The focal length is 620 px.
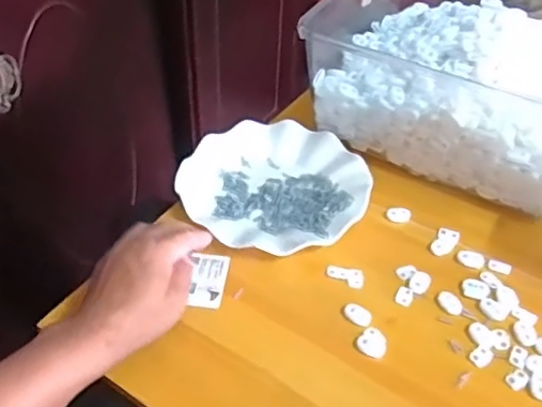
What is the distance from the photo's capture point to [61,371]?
42.8 cm

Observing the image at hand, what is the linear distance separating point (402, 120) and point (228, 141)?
18.5cm

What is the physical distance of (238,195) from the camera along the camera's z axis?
0.63m

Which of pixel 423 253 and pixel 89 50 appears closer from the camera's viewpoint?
pixel 423 253

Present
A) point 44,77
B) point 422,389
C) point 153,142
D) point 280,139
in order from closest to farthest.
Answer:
1. point 422,389
2. point 280,139
3. point 44,77
4. point 153,142

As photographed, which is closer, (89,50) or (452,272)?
(452,272)

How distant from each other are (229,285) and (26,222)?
0.42 meters

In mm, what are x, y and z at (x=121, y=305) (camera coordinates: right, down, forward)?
(-112, 76, 462)

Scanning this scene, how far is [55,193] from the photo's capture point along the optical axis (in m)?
0.87

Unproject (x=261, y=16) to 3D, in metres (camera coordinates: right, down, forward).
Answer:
(-0.018, -0.334, 1.120)

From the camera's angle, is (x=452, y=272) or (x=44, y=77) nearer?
(x=452, y=272)

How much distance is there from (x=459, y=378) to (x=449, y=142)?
8.92 inches

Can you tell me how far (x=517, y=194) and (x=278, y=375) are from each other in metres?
0.29

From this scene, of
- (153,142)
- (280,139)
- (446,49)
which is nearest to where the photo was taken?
(446,49)

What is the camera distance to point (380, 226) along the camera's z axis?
61.4 cm

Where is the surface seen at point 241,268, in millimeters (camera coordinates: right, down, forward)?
(-28, 59, 571)

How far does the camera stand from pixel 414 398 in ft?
1.60

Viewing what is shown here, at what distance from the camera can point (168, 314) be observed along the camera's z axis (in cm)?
48.3

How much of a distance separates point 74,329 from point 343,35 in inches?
18.37

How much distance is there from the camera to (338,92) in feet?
2.08

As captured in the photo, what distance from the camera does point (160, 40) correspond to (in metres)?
0.92

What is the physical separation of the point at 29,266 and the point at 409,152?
1.821ft

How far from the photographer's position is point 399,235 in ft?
1.99
